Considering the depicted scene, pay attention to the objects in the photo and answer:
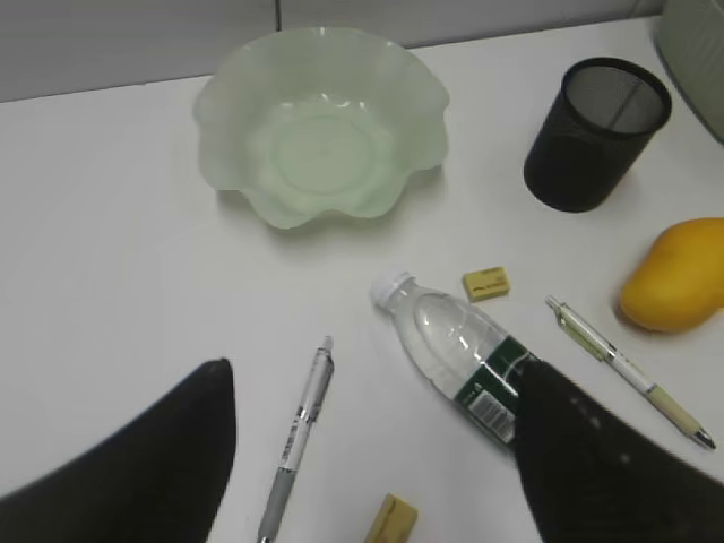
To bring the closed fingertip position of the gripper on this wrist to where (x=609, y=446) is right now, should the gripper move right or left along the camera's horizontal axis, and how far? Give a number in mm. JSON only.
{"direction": "right", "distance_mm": 34}

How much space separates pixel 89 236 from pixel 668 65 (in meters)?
0.577

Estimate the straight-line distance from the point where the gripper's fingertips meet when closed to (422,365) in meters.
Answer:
0.272

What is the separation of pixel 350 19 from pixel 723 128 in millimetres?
364

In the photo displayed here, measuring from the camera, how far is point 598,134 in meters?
0.404

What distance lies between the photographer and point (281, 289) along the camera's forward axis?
43.3cm

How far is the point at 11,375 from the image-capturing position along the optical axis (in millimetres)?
393

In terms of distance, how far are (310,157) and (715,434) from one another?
37.5cm

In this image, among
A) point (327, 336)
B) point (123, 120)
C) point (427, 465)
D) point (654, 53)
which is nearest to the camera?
point (427, 465)

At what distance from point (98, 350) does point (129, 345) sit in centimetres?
2.1

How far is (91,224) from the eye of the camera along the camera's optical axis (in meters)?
0.456

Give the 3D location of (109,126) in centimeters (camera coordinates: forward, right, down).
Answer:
(50.9, -22.9, -11.2)

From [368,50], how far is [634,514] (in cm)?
48.1

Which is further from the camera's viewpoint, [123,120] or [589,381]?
[123,120]

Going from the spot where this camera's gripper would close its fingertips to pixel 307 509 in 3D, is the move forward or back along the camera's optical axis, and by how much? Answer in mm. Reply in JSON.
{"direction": "forward", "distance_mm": 236}

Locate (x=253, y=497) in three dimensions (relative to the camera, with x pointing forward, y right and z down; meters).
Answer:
(0.360, -0.069, 0.159)

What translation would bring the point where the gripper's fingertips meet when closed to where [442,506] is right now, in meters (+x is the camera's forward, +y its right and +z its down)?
(0.240, 0.050, 0.133)

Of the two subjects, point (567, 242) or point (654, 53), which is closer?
point (567, 242)

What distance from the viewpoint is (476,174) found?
0.495 m

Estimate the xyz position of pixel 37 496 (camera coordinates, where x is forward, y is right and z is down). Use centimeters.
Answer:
(7.0, -4.1, 3.1)

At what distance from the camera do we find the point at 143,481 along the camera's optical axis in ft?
0.249

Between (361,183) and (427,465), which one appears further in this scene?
(361,183)

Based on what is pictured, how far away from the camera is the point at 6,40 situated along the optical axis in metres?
0.478

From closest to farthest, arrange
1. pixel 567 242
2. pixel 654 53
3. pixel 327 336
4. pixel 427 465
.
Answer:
pixel 427 465 → pixel 327 336 → pixel 567 242 → pixel 654 53

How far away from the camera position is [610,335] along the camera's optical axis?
1.387ft

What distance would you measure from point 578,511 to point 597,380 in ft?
1.144

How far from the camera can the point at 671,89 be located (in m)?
0.560
